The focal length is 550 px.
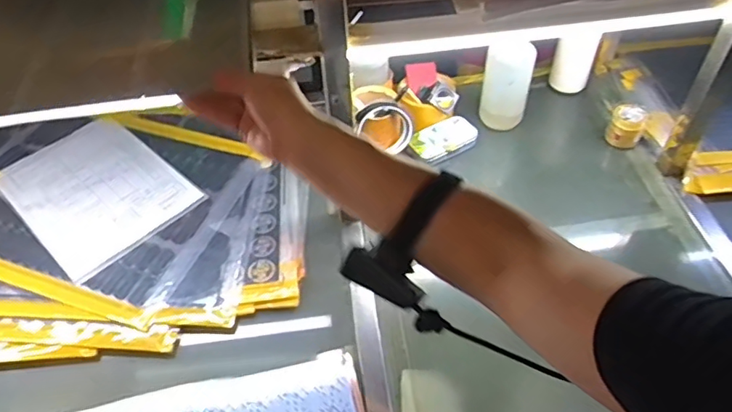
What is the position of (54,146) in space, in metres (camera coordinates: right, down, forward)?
(-0.541, -0.103, 0.953)

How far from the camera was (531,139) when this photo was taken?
971 millimetres

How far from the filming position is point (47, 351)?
2.251 ft

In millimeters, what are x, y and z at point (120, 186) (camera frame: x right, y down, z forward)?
(-389, -31, 872)

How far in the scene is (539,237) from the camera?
1.294ft

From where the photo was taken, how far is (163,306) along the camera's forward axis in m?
0.731

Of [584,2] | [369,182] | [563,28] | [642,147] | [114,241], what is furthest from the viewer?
[642,147]

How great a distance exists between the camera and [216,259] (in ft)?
2.555

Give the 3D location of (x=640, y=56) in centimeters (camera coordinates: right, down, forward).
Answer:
(56.2, -30.6, 112.9)

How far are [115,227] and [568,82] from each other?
0.814 meters

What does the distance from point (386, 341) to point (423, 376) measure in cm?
6.0

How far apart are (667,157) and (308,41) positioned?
590 mm

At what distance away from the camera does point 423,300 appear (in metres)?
0.445

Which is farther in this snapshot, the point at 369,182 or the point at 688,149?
the point at 688,149

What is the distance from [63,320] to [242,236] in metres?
0.254

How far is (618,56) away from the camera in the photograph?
3.651 ft

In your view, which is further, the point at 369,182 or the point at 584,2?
the point at 584,2

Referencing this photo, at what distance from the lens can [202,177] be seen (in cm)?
88.0

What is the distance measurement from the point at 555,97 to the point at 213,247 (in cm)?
65.7

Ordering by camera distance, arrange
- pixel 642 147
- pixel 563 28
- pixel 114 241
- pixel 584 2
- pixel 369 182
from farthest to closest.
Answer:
1. pixel 642 147
2. pixel 114 241
3. pixel 563 28
4. pixel 584 2
5. pixel 369 182

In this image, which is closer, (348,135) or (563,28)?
(348,135)

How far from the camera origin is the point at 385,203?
0.456 metres

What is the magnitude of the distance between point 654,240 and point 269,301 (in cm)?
55.5
